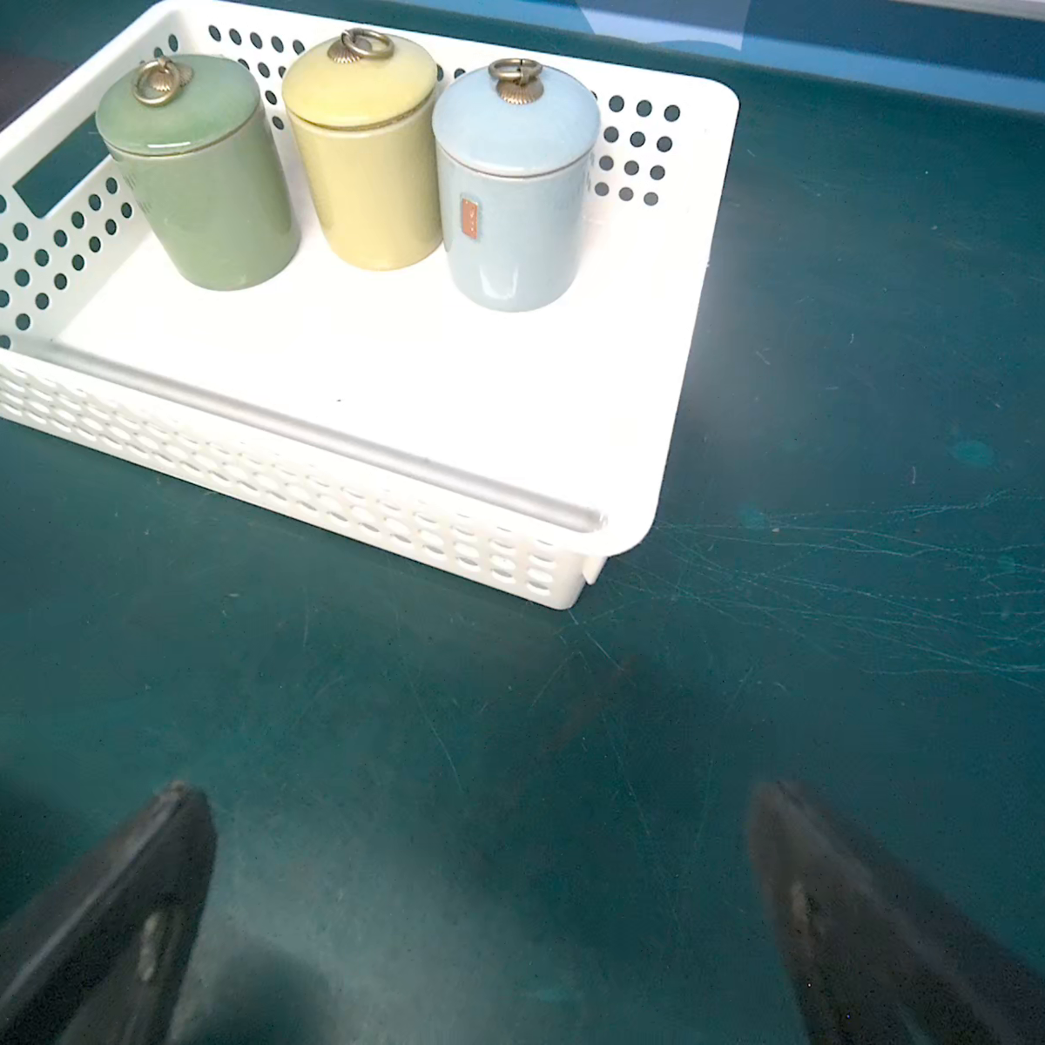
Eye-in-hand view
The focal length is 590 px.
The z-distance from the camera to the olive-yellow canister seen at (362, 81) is 28.7 cm.
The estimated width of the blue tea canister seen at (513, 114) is 7.2 cm.
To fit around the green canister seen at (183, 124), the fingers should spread 7.6 cm.
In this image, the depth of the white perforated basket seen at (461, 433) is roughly 30.4 cm.
